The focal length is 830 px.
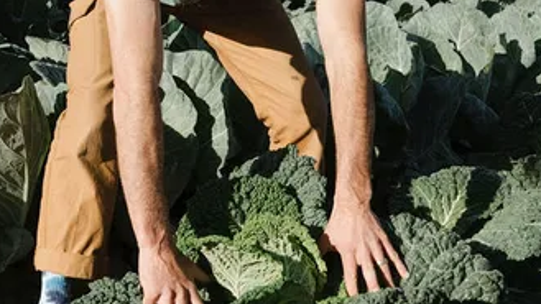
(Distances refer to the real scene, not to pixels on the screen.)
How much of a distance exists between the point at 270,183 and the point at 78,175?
0.60 m

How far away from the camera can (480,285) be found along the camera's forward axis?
2.40m

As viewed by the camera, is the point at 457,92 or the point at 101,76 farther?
the point at 457,92

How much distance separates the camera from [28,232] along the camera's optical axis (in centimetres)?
274

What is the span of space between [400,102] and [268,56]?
109 centimetres

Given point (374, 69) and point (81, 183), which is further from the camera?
point (374, 69)

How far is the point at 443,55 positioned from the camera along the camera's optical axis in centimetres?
471

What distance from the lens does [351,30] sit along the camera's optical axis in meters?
2.51

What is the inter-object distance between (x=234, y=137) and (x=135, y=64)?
1.20 meters

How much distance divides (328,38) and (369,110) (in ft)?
0.83

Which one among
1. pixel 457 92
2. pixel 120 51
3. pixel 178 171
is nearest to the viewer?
pixel 120 51

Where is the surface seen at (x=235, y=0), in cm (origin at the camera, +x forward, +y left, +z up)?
(288, 12, 53)

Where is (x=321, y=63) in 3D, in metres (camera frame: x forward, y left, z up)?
(3.93, -0.24, 0.42)

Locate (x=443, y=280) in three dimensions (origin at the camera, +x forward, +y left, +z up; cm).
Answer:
(240, -49, -36)

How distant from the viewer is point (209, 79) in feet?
10.3

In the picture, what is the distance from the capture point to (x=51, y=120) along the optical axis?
3.16 metres

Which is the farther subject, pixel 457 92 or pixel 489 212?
pixel 457 92

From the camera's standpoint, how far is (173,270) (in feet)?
7.31

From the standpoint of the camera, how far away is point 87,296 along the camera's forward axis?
7.65ft

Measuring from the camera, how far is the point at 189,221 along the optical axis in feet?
8.76

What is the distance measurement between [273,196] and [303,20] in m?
2.00

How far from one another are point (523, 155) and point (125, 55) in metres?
2.55

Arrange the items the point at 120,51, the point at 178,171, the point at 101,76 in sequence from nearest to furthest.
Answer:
1. the point at 120,51
2. the point at 101,76
3. the point at 178,171
